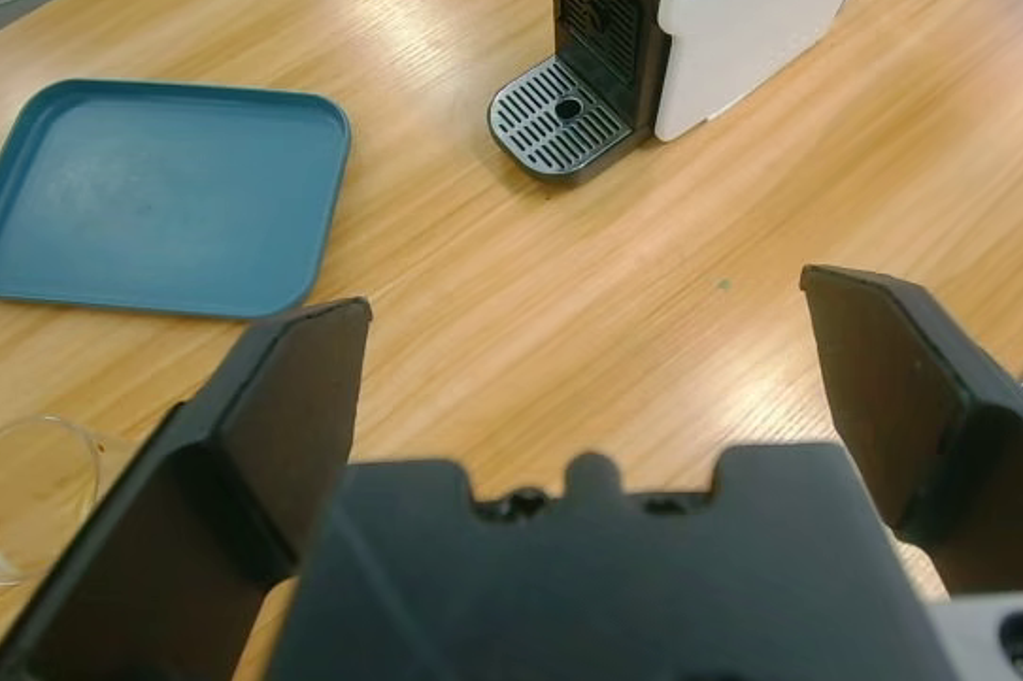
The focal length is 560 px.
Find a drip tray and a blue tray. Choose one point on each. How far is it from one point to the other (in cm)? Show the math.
Drip tray: at (550, 119), depth ~ 38.1 cm
Blue tray: at (172, 199), depth ~ 37.7 cm
Offset in the image plane ~ 26.1 cm
Depth offset = 38.1 - 37.7 = 0.4 cm
Total distance = sqrt(offset in the image plane**2 + depth offset**2) = sqrt(26.1**2 + 0.4**2) = 26.1 cm
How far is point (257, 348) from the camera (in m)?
0.089
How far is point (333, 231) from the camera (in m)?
0.376
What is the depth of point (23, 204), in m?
0.373
